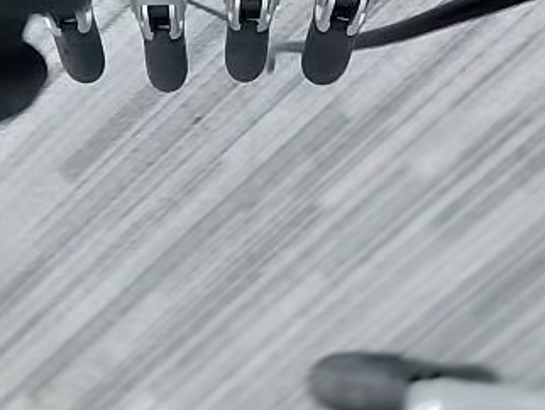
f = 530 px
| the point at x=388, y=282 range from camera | 636 millimeters |
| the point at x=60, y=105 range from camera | 688 millimeters |
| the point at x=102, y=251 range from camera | 658 millimeters |
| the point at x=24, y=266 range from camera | 662 millimeters |
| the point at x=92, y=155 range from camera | 675 millimeters |
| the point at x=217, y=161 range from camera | 663 millimeters |
